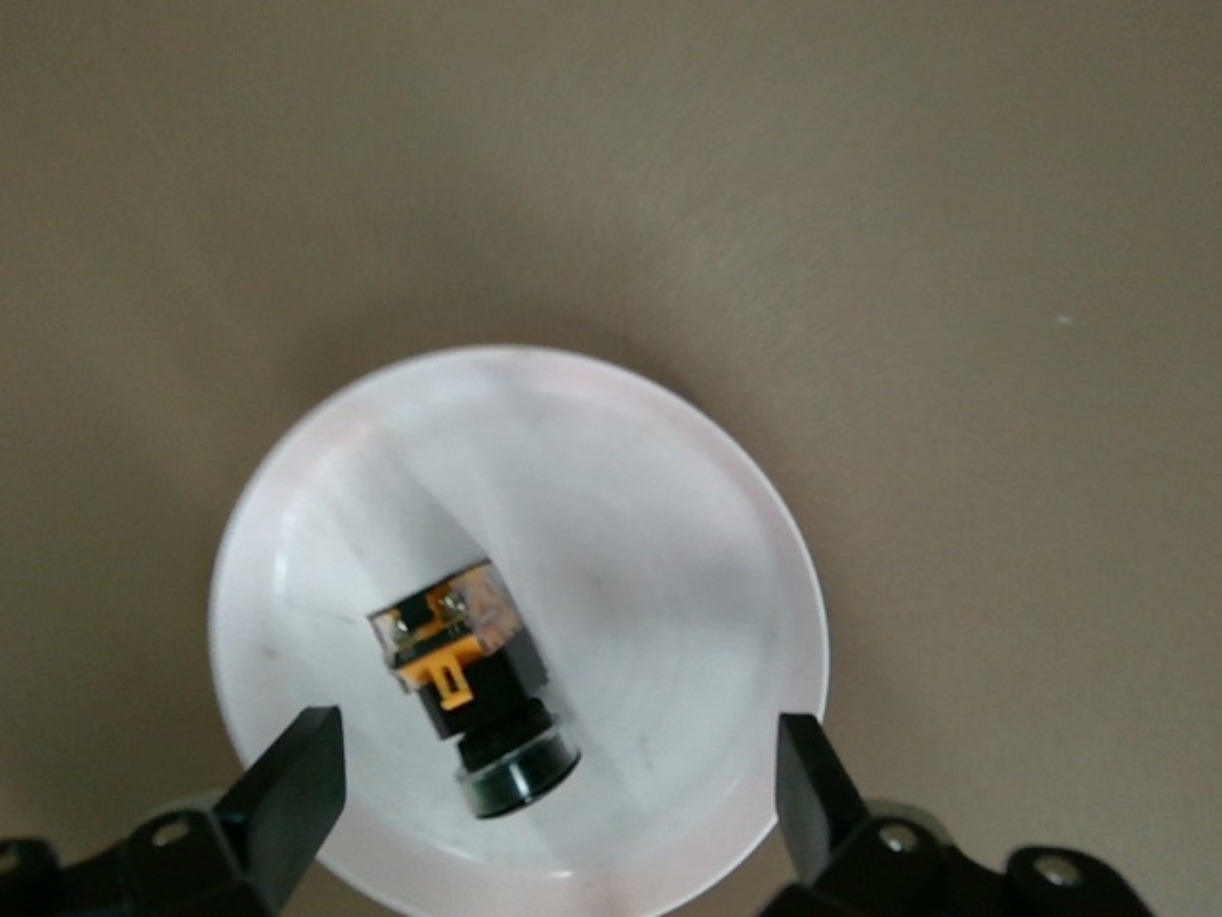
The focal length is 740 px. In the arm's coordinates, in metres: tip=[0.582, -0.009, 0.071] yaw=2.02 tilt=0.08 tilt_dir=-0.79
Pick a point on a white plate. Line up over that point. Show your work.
White plate: at (652, 554)
Spot straight below the gripper: (595, 619)
Gap right in the image ≈ 0.018 m
Gap up in the image ≈ 0.021 m
Image right, in the arm's axes = (cos(yaw), sin(yaw)) = (cos(2.02), sin(2.02)) = (-0.434, 0.901)
Image up, in the arm's axes = (-sin(yaw), cos(yaw)) = (-0.901, -0.434)
Move = gap right × image right + gap up × image up = 0.018 × (-0.434, 0.901) + 0.021 × (-0.901, -0.434) = (-0.027, 0.007) m
Goal = tip + move = (0.582, -0.009) + (-0.027, 0.007) = (0.555, -0.002) m
Length of the move = √((-0.027)² + 0.007²) = 0.028 m
Lined up before moving (within 0.02 m)? 0.028 ≥ 0.02, so no
